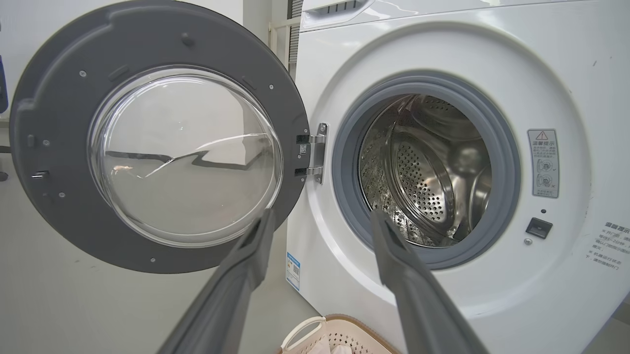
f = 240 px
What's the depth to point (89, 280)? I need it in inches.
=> 28.9
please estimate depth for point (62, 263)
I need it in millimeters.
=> 793
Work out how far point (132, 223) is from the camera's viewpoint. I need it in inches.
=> 15.5
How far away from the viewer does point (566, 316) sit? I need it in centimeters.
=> 27.0
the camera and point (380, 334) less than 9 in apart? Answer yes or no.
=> no
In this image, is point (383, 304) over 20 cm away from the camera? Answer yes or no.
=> yes
